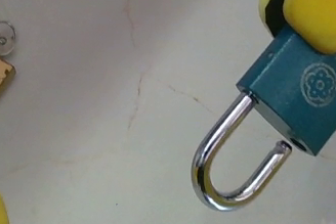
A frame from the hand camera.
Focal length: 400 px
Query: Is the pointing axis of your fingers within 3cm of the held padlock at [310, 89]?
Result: no
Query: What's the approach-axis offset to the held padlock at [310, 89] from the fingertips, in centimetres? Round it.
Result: 1cm or so.
